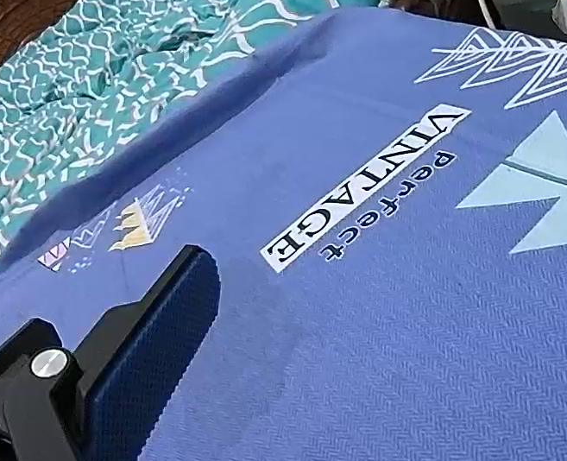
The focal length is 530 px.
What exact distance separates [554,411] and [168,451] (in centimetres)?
19.4

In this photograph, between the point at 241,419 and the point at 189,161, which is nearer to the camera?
the point at 241,419

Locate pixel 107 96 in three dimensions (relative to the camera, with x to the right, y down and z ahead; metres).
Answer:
(-0.430, -0.289, 1.191)

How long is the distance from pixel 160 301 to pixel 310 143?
0.349 metres

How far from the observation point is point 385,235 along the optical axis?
0.968ft

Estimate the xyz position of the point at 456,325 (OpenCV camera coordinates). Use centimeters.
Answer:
(7.3, 4.3, 22.3)

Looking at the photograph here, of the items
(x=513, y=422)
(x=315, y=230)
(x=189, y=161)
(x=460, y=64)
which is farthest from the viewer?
(x=189, y=161)

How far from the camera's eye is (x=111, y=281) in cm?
45.9

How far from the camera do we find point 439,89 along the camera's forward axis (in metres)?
0.381

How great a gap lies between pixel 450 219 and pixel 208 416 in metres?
0.168

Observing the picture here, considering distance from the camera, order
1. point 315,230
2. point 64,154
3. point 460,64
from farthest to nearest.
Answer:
1. point 64,154
2. point 460,64
3. point 315,230

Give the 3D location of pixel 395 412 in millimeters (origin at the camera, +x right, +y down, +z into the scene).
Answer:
(42, 77, 211)

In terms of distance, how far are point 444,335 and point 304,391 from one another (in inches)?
2.84

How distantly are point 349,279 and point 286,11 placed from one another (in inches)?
25.13

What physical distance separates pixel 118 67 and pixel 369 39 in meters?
1.059

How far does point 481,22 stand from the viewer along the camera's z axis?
0.704m

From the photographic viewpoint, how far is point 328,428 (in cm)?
22.5

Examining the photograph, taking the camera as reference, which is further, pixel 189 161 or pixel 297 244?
pixel 189 161

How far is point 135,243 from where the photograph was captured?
19.37 inches

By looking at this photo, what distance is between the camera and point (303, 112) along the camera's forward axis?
49.6 cm

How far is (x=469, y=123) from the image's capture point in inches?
12.71

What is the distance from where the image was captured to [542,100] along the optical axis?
0.293 metres

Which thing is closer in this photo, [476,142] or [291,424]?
[291,424]
